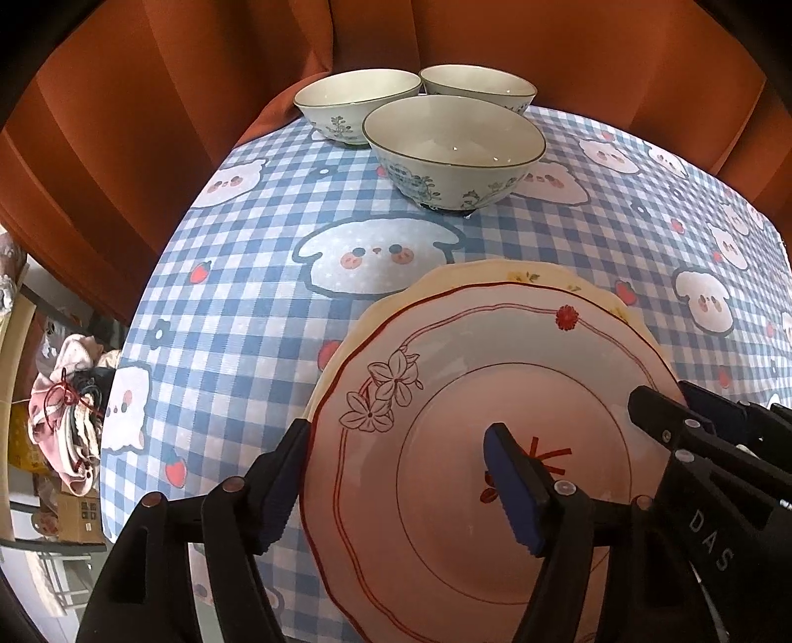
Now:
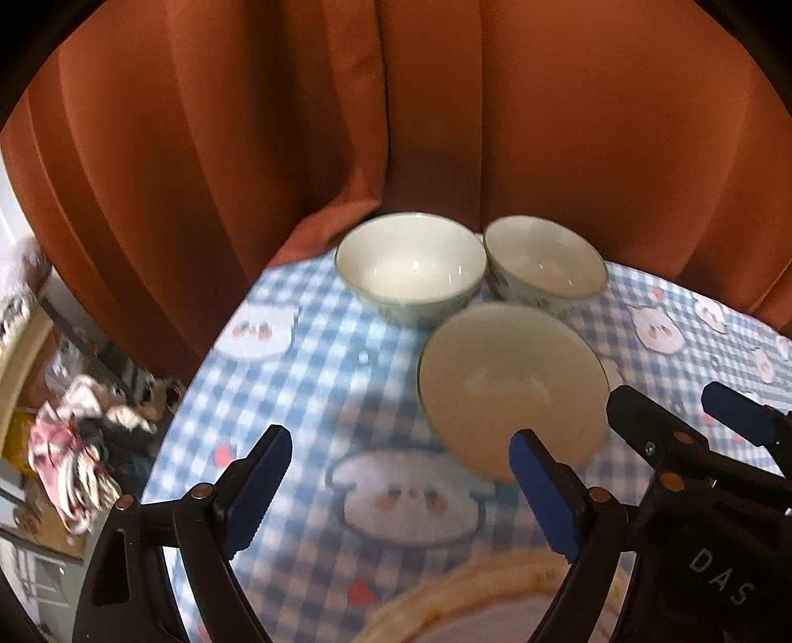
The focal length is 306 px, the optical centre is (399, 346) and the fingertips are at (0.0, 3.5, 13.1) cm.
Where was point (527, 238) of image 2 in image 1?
[463, 75]
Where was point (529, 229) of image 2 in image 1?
[464, 68]
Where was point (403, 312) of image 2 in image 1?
[353, 118]
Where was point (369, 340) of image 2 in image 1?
[328, 160]
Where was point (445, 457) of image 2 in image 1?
[406, 220]
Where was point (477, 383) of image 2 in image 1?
[424, 150]
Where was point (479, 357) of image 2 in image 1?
[421, 130]
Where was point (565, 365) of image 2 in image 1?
[499, 128]
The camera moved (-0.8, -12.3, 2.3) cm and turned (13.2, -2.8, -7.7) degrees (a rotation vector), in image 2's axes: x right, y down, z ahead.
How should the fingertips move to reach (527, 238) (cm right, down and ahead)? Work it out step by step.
Same point in image 1: (463, 75)
Lens distortion: too large to triangulate
Depth: about 28.4 cm
Right of the camera: about 13.3 cm
Down from the camera: about -11.3 cm
Offset = (right, down, depth) - fingertips = (13.3, -11.3, 28.4) - (0.0, 3.5, 13.1) = (13.3, -14.8, 15.3) cm
Between the fingers? no
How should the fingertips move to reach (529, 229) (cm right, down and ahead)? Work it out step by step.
Same point in image 1: (464, 68)
Lens distortion: too large to triangulate
Depth: about 28.2 cm
Right of the camera: about 13.6 cm
Down from the camera: about -12.2 cm
Offset = (right, down, depth) - fingertips = (13.6, -12.2, 28.2) - (0.0, 3.5, 13.1) = (13.6, -15.7, 15.1) cm
Between the fingers? no
